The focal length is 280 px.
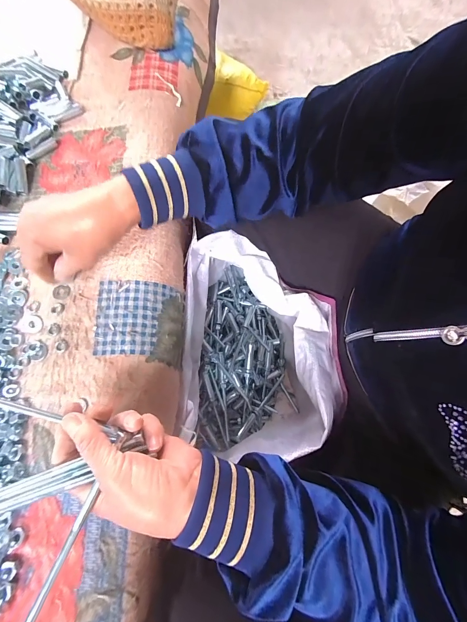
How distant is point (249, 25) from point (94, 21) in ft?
4.19

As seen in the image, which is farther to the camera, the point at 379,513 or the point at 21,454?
the point at 21,454

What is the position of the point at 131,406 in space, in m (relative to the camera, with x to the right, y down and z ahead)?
(-0.099, 0.093, 0.272)

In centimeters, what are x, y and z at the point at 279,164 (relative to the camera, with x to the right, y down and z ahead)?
(4.5, -14.3, 27.3)

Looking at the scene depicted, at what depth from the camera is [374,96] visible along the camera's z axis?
0.684ft

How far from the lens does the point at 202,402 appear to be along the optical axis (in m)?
0.47

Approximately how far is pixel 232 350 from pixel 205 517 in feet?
1.04

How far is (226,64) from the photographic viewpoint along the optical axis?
3.215 feet

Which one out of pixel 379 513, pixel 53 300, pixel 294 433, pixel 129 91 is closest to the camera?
pixel 379 513

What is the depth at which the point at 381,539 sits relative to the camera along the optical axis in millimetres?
217

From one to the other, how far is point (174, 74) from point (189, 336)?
16.13 inches

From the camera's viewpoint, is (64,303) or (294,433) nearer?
(64,303)

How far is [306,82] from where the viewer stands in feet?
3.97

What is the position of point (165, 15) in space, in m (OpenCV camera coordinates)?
(-0.100, -0.432, 0.409)

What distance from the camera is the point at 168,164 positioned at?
0.842 ft

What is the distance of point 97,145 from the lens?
38.9cm

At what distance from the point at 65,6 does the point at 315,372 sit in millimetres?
702

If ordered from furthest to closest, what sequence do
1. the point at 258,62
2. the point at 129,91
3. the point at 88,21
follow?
the point at 258,62 → the point at 88,21 → the point at 129,91

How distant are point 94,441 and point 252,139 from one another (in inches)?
11.43

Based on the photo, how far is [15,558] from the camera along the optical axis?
0.24 m

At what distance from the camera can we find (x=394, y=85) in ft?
0.65

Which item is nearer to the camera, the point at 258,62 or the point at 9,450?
the point at 9,450

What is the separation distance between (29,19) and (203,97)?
30.7 centimetres
